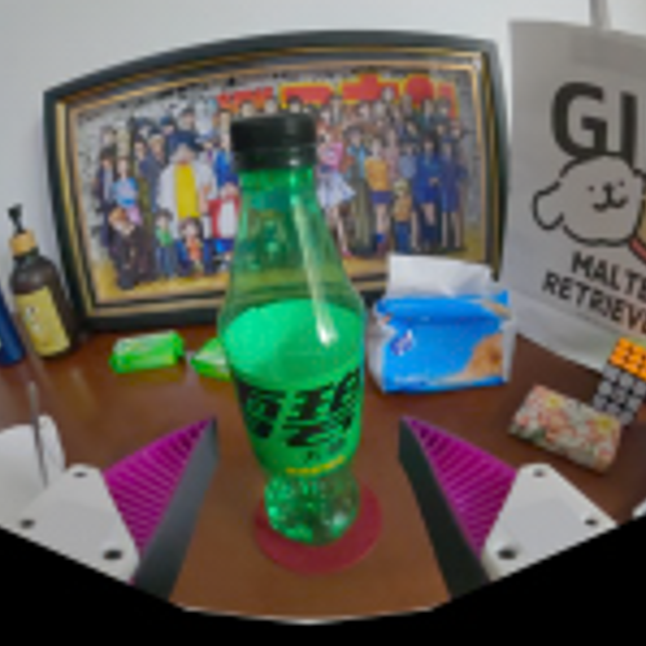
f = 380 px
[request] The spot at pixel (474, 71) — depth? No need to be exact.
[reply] 39 cm
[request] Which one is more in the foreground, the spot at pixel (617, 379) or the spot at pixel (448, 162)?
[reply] the spot at pixel (617, 379)
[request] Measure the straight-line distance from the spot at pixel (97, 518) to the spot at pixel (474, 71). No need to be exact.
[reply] 56 cm
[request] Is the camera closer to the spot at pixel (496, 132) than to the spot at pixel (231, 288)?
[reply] no
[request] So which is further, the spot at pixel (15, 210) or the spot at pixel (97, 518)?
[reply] the spot at pixel (15, 210)
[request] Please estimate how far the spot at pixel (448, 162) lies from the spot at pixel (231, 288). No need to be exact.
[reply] 40 cm
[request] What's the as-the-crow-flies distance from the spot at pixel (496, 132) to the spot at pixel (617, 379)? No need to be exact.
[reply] 34 cm
